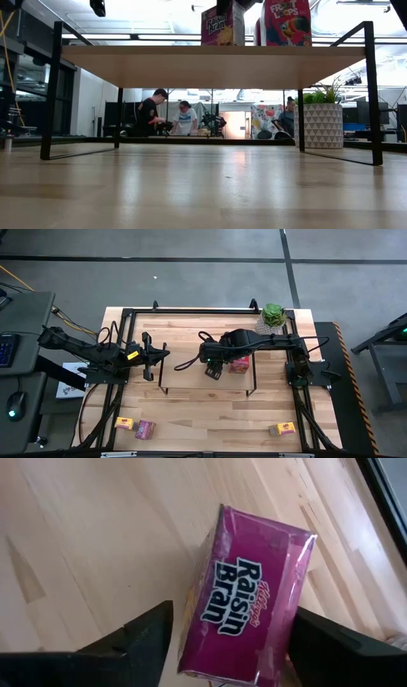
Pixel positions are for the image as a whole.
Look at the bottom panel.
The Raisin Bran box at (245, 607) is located 2.7 cm from the end effector's fingertips.
